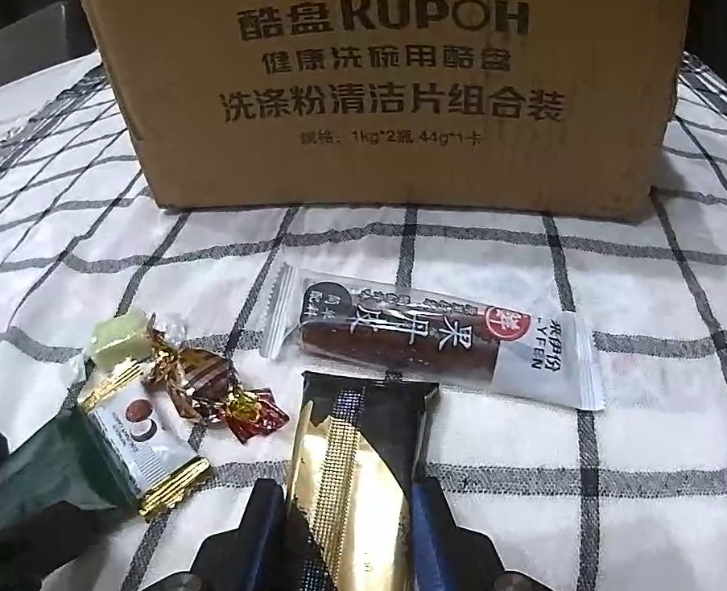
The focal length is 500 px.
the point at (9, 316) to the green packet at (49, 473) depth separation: 72 millimetres
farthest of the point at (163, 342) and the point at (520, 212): the point at (520, 212)
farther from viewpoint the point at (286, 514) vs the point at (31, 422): the point at (31, 422)
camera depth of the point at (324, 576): 101 millimetres
